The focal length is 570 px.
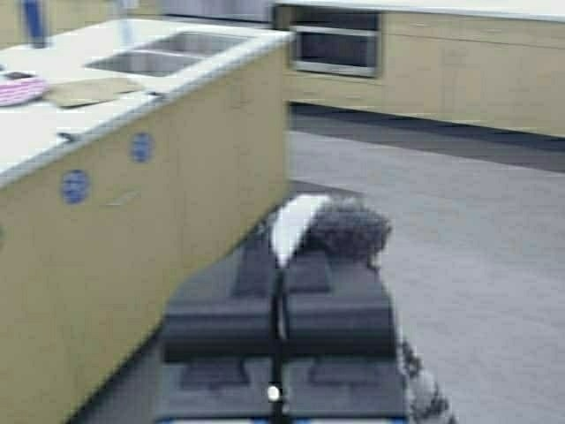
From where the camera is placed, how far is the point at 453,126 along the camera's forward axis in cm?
373.8

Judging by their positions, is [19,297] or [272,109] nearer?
[19,297]

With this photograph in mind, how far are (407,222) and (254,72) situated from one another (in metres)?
1.012

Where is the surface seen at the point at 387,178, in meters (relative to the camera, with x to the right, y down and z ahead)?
(0.434, -0.105, 3.085)

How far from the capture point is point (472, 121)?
3610 millimetres

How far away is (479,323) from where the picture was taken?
2.040 meters

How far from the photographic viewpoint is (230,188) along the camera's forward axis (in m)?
2.207

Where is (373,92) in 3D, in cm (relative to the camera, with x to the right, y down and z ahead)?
(44.3, -70.1, 376.6)

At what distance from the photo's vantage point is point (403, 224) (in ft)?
8.729

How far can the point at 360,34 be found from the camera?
3.615 meters

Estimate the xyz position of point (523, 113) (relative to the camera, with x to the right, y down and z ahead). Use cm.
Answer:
(132.6, -51.8, 347.2)

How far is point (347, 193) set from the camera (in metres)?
2.896

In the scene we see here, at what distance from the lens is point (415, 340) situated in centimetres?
196.3

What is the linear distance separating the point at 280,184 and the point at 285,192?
9.9 cm

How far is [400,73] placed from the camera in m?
3.649

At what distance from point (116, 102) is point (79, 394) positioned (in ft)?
2.726

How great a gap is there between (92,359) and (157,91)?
79.7 centimetres

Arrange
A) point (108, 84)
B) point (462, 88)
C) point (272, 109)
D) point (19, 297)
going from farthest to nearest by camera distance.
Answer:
point (462, 88) > point (272, 109) > point (108, 84) > point (19, 297)

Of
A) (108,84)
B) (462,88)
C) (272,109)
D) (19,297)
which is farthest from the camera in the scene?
(462,88)

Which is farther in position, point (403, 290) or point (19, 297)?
point (403, 290)

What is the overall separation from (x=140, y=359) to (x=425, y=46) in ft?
8.356

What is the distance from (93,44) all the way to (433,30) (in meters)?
2.070

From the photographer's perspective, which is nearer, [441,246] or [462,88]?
[441,246]
